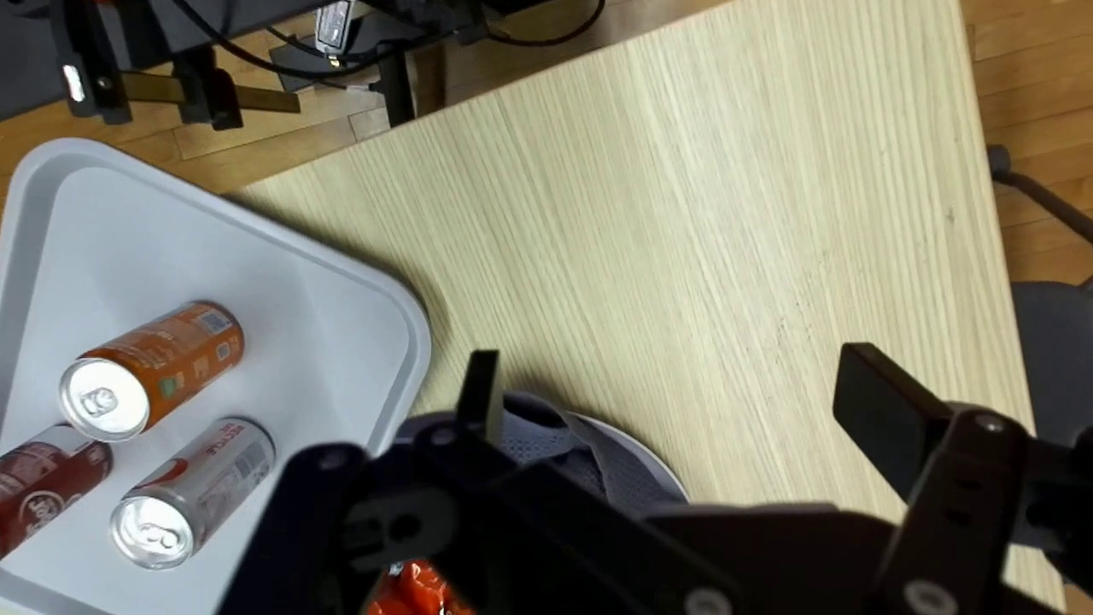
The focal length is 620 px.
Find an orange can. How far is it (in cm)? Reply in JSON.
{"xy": [134, 377], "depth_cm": 35.5}
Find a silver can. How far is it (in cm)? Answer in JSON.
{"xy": [184, 500], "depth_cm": 38.5}
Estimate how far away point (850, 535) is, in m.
0.087
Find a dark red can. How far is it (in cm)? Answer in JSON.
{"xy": [58, 464], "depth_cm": 44.5}
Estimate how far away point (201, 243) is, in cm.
43.8
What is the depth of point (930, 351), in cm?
43.6
